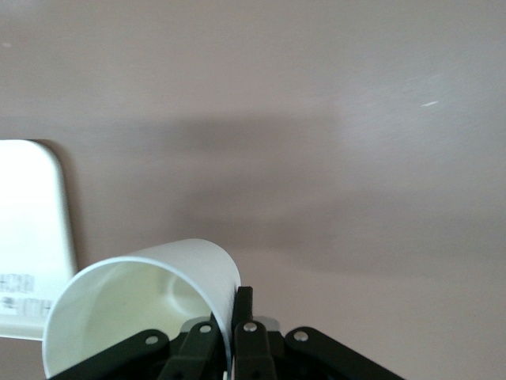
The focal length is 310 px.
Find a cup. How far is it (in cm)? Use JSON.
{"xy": [160, 286], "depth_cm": 18.8}
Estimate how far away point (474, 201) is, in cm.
24.6
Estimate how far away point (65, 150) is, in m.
0.30
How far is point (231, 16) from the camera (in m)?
0.25
